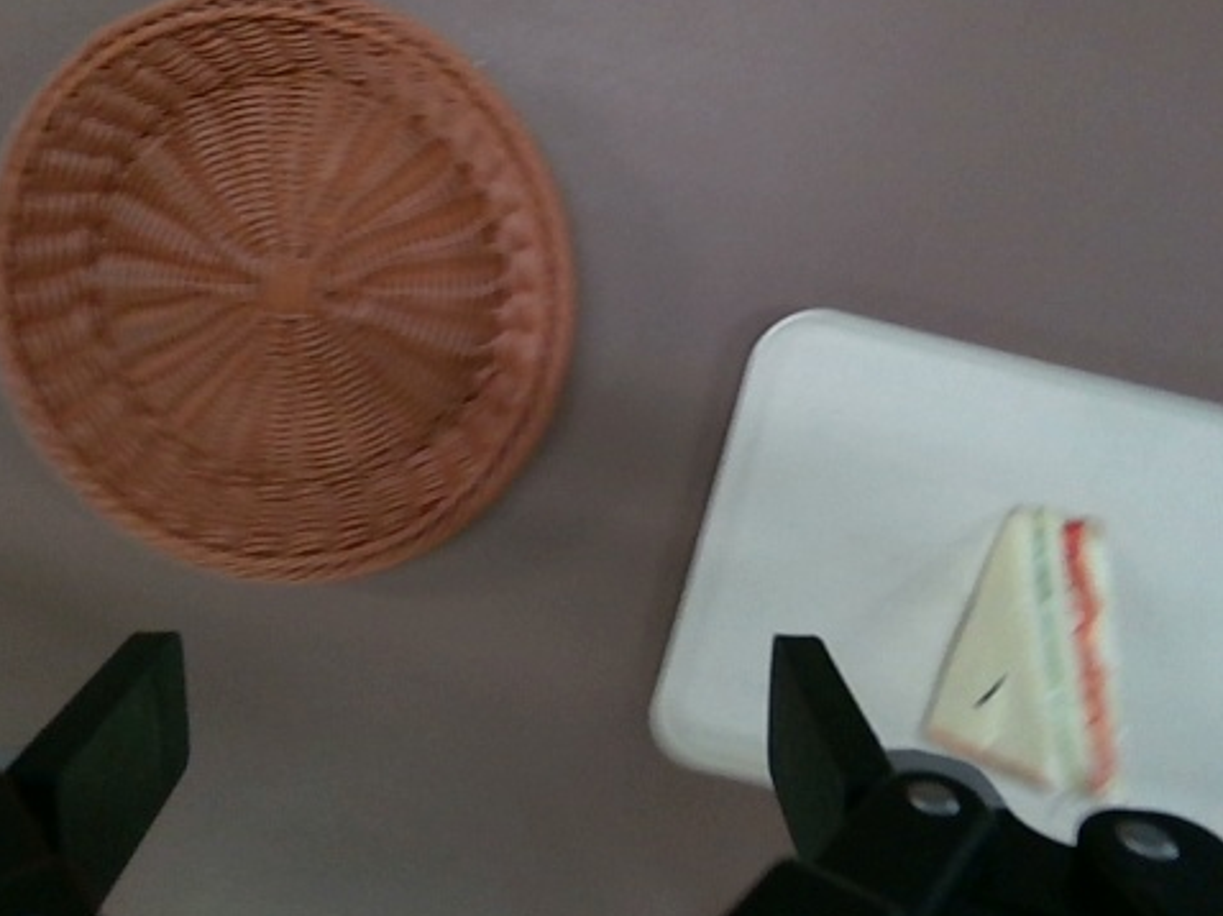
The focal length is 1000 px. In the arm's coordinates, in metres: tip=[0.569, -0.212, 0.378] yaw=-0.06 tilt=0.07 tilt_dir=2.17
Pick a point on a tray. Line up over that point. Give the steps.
Tray: at (858, 472)
Going straight down, the gripper lands at: (558, 362)
Error right in the picture ~ 0.159 m
Error up in the picture ~ -0.069 m
Picture right, in the arm's axes = (cos(yaw), sin(yaw)) = (cos(-0.06), sin(-0.06)) = (0.998, -0.060)
Picture up, in the arm's axes = (-sin(yaw), cos(yaw)) = (0.060, 0.998)
Move = error right * picture right + error up * picture up = 0.159 * (0.998, -0.060) + (-0.069) * (0.060, 0.998) = (0.155, -0.078) m
Target = tip + move = (0.569, -0.212) + (0.155, -0.078) = (0.724, -0.290) m
Distance to move = sqrt(0.155**2 + (-0.078)**2) = 0.174 m
Already lined up (within 0.02 m)? 0.174 >= 0.02, so no
